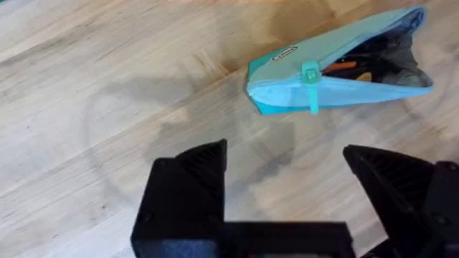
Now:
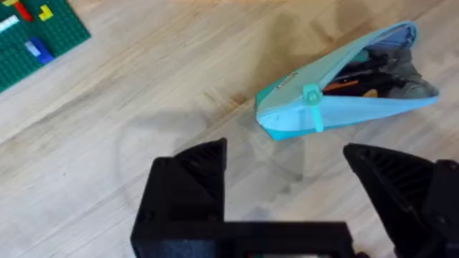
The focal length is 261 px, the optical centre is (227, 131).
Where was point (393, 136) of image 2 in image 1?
[378, 123]
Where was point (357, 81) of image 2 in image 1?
[354, 63]
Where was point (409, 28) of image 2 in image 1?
[418, 13]
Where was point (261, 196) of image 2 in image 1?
[242, 170]
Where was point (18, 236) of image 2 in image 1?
out of view
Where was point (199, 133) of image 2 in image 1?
[184, 98]
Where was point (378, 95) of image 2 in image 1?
[372, 79]
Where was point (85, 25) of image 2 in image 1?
out of view
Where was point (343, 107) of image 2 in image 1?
[339, 87]
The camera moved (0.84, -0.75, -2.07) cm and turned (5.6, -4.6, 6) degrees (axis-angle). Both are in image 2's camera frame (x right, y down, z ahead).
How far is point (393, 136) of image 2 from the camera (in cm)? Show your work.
In image 1: (378, 123)
Lens distortion: small
Without the rotation = (378, 123) rotated by (-5.6, 4.6, -6) degrees = (407, 131)
Parallax in x = 407 - 393 = 14 px
Pixels from centre = 407 - 227 = 180 px
Depth = (focal length × move right - pixels from centre × move ahead) / parallax = (261 × 0.84 - 180 × (-2.07)) / 14 = (219.24 - (-372.6)) / 14 = 591.84 / 14 = 42.3 cm
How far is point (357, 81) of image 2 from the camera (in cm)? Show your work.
In image 1: (354, 63)
Lens distortion: small
Without the rotation = (354, 63) rotated by (-5.6, 4.6, -6) degrees = (371, 73)
Parallax in x = 371 - 357 = 14 px
Pixels from centre = 371 - 227 = 144 px
Depth = (focal length × move right - pixels from centre × move ahead) / parallax = (261 × 0.84 - 144 × (-2.07)) / 14 = (219.24 - (-298.08)) / 14 = 517.32 / 14 = 37.0 cm
